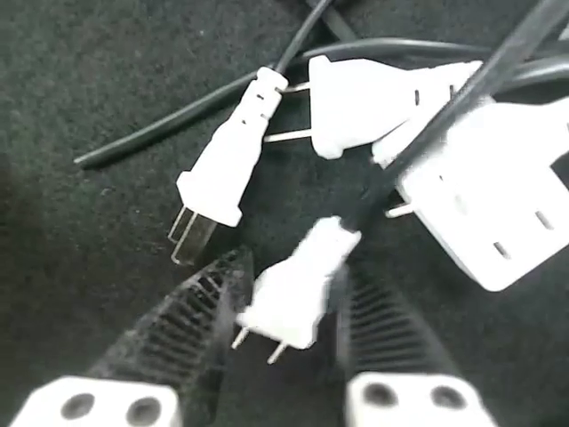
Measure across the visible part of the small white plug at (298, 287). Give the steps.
Real span ≈ 2.0 cm
Edge pixels: (262, 271), (327, 300)
Span in the image = √((327 - 262)² + (300 - 271)²) = 71 px
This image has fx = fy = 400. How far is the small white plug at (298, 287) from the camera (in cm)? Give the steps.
Depth = focal length × real span / span in the image = 400 × 2.0 / 71 = 11.3 cm
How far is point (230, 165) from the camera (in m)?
0.098
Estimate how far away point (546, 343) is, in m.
0.124
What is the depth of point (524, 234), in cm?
9.4
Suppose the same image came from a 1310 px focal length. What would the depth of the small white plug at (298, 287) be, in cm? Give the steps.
Depth = focal length × real span / span in the image = 1310 × 2.0 / 71 = 36.9 cm
